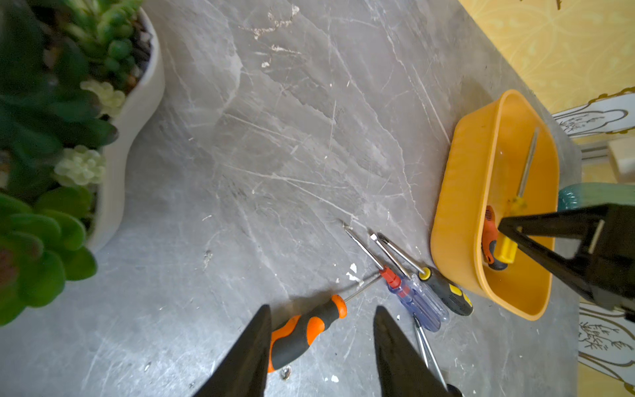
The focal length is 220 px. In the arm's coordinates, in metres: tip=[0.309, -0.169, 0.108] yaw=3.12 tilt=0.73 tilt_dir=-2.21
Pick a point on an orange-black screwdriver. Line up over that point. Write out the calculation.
Orange-black screwdriver: pixel (302, 332)
Going straight down, the gripper lands at: (263, 269)
Gap right in the image: about 0.026 m
Gap up in the image: about -0.044 m
Image right, in the arm's axes = (cos(yaw), sin(yaw)) = (cos(3.12), sin(3.12)) = (-1.000, 0.022)
Image up, in the arm's axes = (-sin(yaw), cos(yaw)) = (-0.022, -1.000)
Move = gap right * image right + gap up * image up = 0.026 * (-1.000, 0.022) + (-0.044) * (-0.022, -1.000) = (-0.025, 0.045) m
New position = tip + move = (0.309, -0.169) + (-0.025, 0.045) = (0.284, -0.124) m
Length of the move = sqrt((-0.025)^2 + 0.045^2) = 0.051 m
Lined up before the move (within 0.02 m)? 0.051 >= 0.02, so no
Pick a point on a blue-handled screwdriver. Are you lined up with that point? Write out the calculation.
Blue-handled screwdriver: pixel (418, 302)
Going straight down, the gripper lands at: (263, 269)
Gap right in the image: about 0.166 m
Gap up in the image: about -0.047 m
Image right, in the arm's axes = (cos(yaw), sin(yaw)) = (cos(3.12), sin(3.12)) = (-1.000, 0.022)
Image up, in the arm's axes = (-sin(yaw), cos(yaw)) = (-0.022, -1.000)
Move = gap right * image right + gap up * image up = 0.166 * (-1.000, 0.022) + (-0.047) * (-0.022, -1.000) = (-0.165, 0.051) m
New position = tip + move = (0.309, -0.169) + (-0.165, 0.051) = (0.144, -0.118) m
Length of the move = sqrt((-0.165)^2 + 0.051^2) = 0.173 m
Lined up (within 0.02 m)? 0.173 >= 0.02, so no
